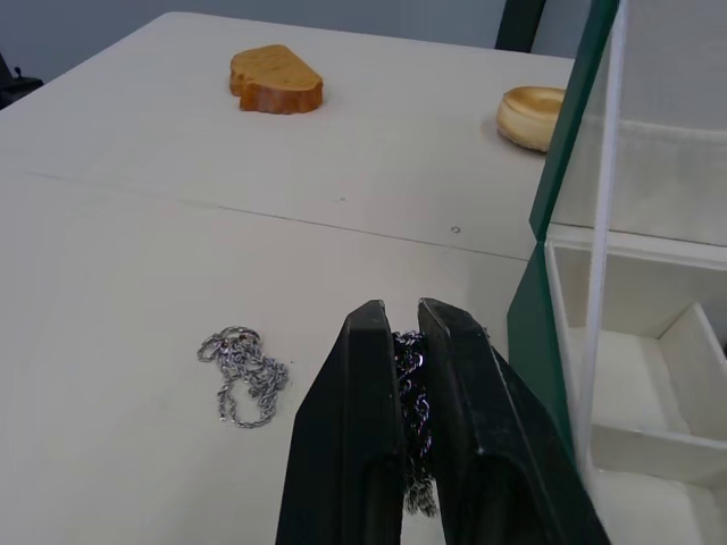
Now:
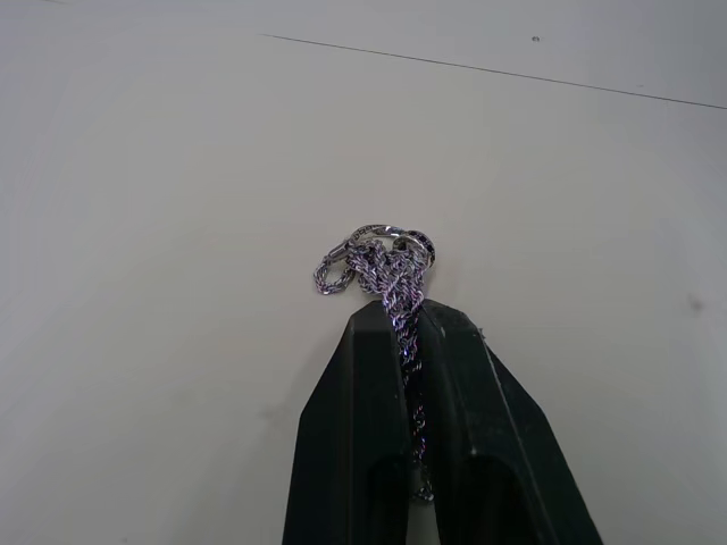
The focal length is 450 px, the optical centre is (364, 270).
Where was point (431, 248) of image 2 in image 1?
[259, 341]
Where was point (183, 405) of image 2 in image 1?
[138, 410]
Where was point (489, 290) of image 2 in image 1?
[280, 357]
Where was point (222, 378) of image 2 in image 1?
[156, 399]
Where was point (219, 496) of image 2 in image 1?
[151, 443]
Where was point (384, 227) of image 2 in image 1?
[237, 329]
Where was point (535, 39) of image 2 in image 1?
[350, 210]
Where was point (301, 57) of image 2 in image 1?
[213, 227]
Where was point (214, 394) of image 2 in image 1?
[152, 405]
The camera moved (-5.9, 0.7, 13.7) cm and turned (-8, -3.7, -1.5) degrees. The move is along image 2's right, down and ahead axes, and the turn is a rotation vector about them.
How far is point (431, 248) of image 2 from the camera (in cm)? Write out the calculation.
In image 1: (259, 341)
Lens distortion: small
Corrected for the turn = (259, 341) rotated by (8, 3.7, 1.5) degrees = (289, 275)
Disparity in x = 289 − 431 = -142 px
Pixels from centre = 289 − 364 = -75 px
Depth = (focal length × move right − pixels from centre × move ahead) / disparity = (450 × (-5.9) − (-75) × 13.7) / (-142) = (-2655 − (-1027.5)) / (-142) = -1627.5 / (-142) = 11.5 cm
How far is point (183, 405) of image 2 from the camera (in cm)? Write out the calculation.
In image 1: (138, 410)
Lens distortion: small
Corrected for the turn = (138, 410) rotated by (8, 3.7, 1.5) degrees = (177, 335)
Disparity in y = 335 − 405 = -70 px
Pixels from centre = 335 − 270 = 65 px
Depth = (focal length × move down − pixels from centre × move ahead) / disparity = (450 × 0.7 − 65 × 13.7) / (-70) = (315 − 890.5) / (-70) = -575.5 / (-70) = 8.2 cm
